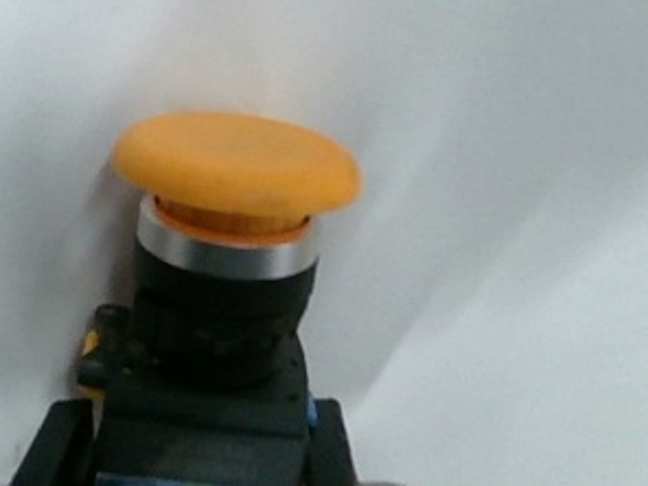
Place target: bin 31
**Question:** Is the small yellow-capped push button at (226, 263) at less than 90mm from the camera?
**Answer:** no

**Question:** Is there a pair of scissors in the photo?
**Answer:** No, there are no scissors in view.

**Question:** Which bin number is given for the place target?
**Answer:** Bin 31

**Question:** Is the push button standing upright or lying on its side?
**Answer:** Roughly upright

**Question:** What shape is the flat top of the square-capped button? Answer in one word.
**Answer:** Round

